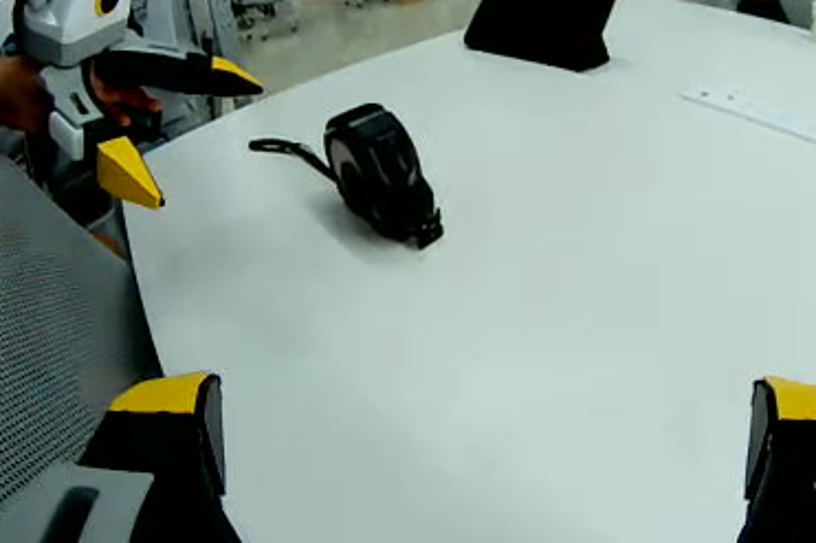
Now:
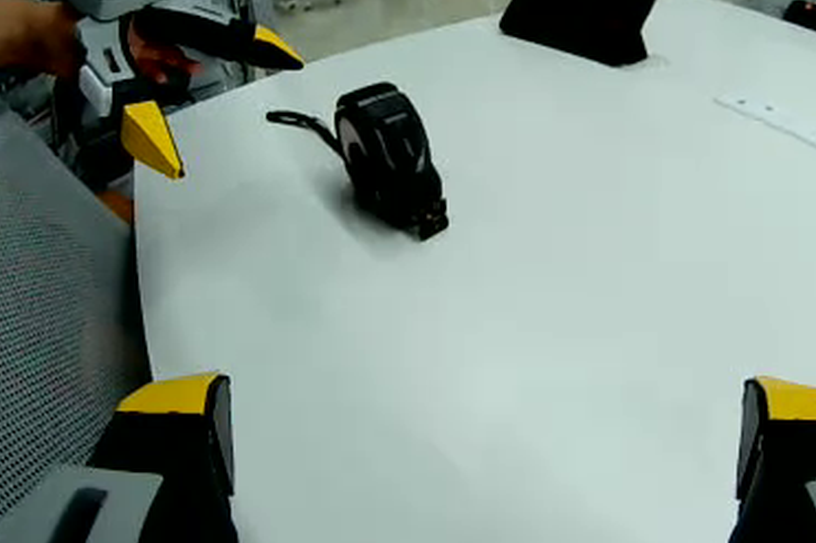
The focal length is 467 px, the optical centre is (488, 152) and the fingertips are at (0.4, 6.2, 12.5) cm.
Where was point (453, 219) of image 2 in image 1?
[445, 228]
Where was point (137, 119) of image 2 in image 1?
[113, 156]
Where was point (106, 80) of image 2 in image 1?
[76, 122]
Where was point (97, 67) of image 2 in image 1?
[66, 111]
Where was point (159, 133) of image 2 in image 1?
[137, 168]
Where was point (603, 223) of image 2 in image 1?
[588, 219]
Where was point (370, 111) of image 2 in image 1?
[361, 131]
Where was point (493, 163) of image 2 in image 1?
[478, 174]
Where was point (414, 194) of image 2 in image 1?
[408, 207]
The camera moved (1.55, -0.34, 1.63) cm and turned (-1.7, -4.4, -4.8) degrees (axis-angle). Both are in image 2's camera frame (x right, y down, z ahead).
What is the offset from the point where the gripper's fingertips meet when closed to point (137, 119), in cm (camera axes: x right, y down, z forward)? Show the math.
Match in image 1: (113, 156)
Lens distortion: too large to triangulate
Depth by eye: about 18.8 cm
Right of the camera: about -17.8 cm
Down from the camera: about -1.7 cm
From the fingertips = (right, down, depth) - fingertips = (-17.8, -1.7, 18.8) - (0.4, 6.2, 12.5) = (-18.2, -7.9, 6.3) cm
Is that point where the fingertips would close? no
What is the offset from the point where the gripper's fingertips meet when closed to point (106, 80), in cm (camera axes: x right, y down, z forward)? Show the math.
Match in image 1: (76, 122)
Lens distortion: too large to triangulate
Depth by eye: about 19.1 cm
Right of the camera: about -21.0 cm
Down from the camera: about -4.0 cm
From the fingertips = (right, down, depth) - fingertips = (-21.0, -4.0, 19.1) - (0.4, 6.2, 12.5) = (-21.4, -10.2, 6.6) cm
Is that point where the fingertips would close? no
